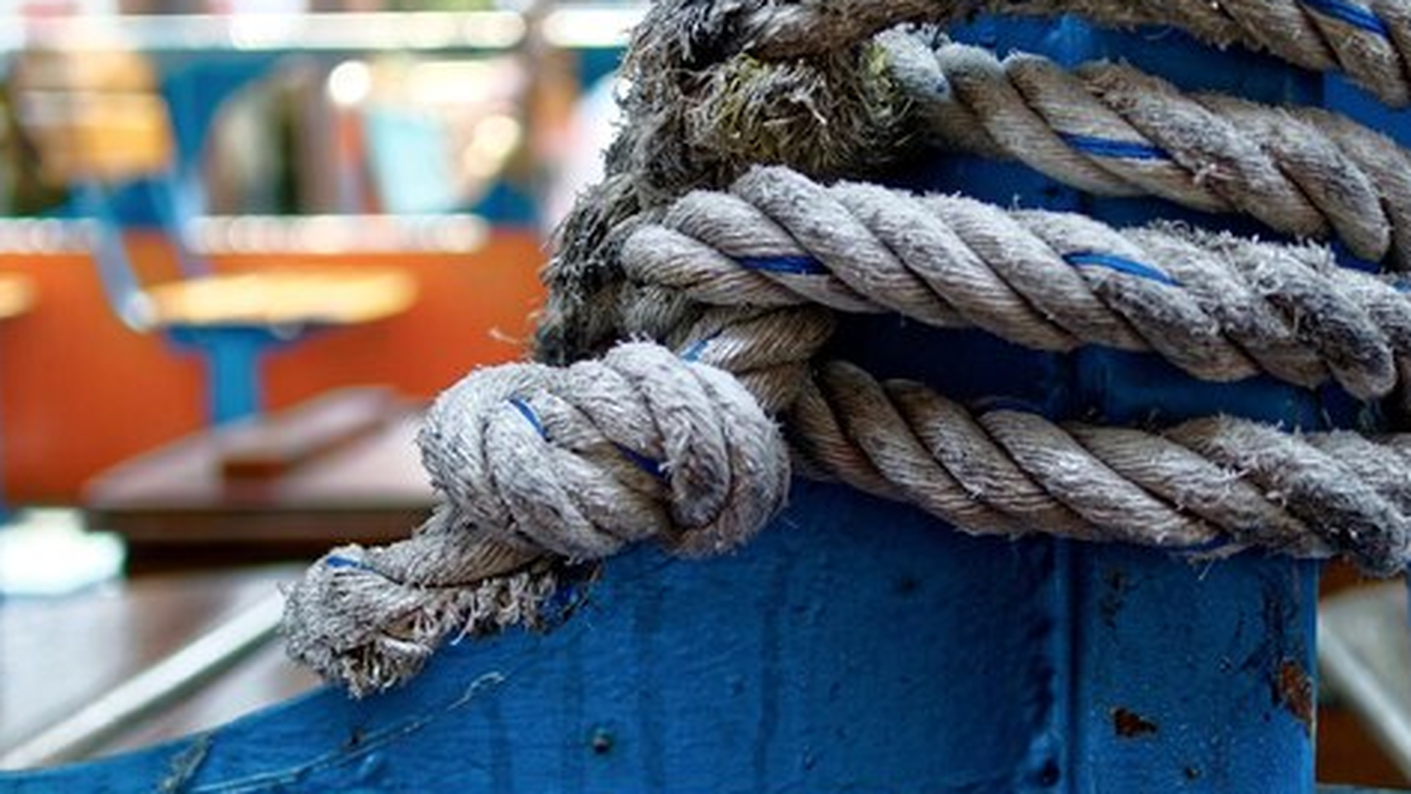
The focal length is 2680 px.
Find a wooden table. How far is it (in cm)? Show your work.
Location: (264, 505)
Edges: (88, 517), (428, 485)
Size in pixels = √((428 − 88)² + (517 − 485)²) = 342 px
Physical size ≈ 38.7 cm
Distance from the camera = focal length × physical size ÷ size in pixels = 2680 × 38.7 ÷ 342 = 303.3 cm
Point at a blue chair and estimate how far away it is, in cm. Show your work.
Location: (138, 162)
Edges: (19, 61), (287, 344)
Size in pixels = √((287 − 19)² + (344 − 61)²) = 390 px
Physical size ≈ 62.0 cm
Distance from the camera = focal length × physical size ÷ size in pixels = 2680 × 62.0 ÷ 390 = 426.1 cm
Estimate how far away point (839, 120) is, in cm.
174.6
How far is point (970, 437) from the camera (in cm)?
172.4
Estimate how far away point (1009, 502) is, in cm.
171.1
